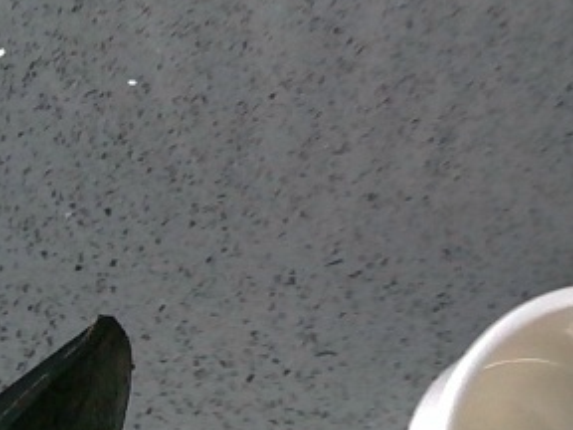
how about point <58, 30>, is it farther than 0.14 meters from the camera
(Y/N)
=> Y
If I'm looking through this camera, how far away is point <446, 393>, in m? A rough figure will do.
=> approx. 0.18 meters
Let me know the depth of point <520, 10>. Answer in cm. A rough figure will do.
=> approx. 31 centimeters
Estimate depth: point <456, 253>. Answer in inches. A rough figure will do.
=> approx. 11 inches
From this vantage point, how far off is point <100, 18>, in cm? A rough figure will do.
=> approx. 31 centimeters
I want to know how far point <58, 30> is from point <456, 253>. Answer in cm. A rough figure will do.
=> approx. 17 centimeters
